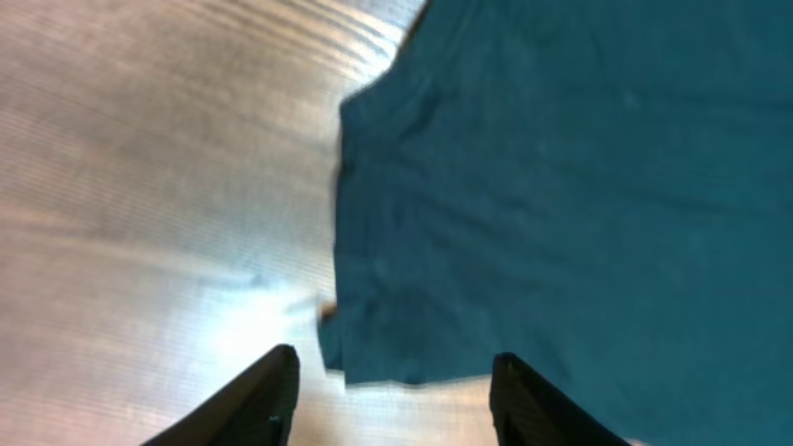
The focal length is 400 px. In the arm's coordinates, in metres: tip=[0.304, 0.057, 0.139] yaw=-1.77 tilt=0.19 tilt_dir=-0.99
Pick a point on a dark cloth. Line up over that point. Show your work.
Dark cloth: at (565, 198)
Where the gripper would land: (360, 199)
Error right in the image ~ 0.130 m
Error up in the image ~ -0.001 m
Image right, in the arm's axes = (cos(yaw), sin(yaw)) = (cos(-1.77), sin(-1.77)) = (-0.198, -0.980)
Image up, in the arm's axes = (-sin(yaw), cos(yaw)) = (0.980, -0.198)
Move = error right * image right + error up * image up = 0.130 * (-0.198, -0.980) + (-0.001) * (0.980, -0.198) = (-0.027, -0.127) m
New position = tip + move = (0.304, 0.057) + (-0.027, -0.127) = (0.277, -0.070) m
Length of the move = sqrt((-0.027)**2 + (-0.127)**2) = 0.130 m
Lined up before the move (within 0.02 m)? 0.130 >= 0.02, so no
